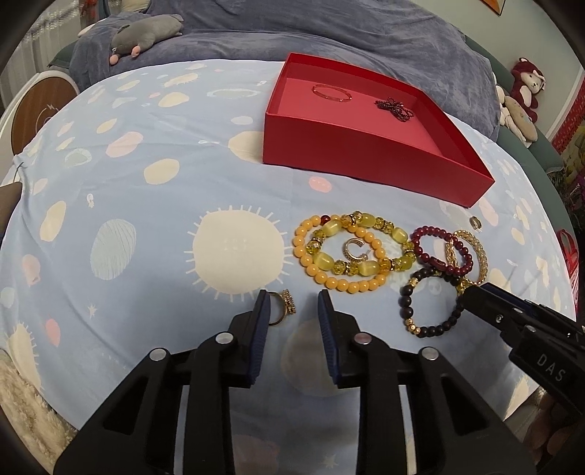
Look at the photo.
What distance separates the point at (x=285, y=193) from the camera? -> It's roughly 0.171 m from the lens.
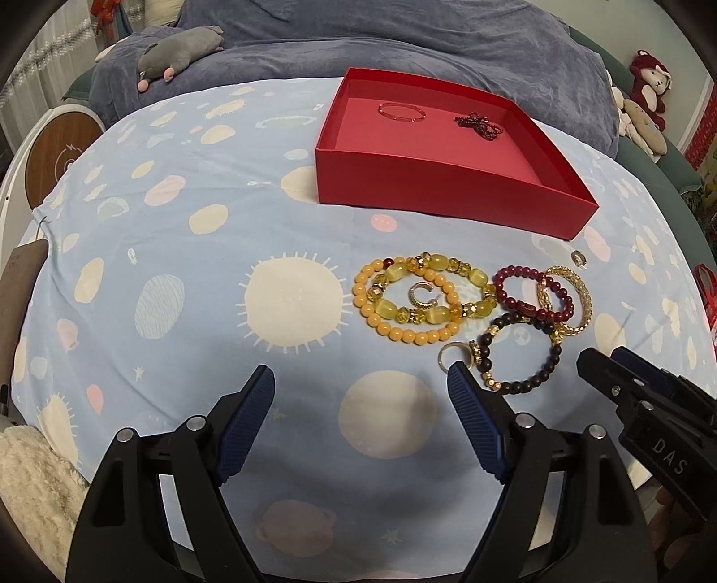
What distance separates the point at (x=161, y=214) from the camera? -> It's roughly 0.192 m from the lens.
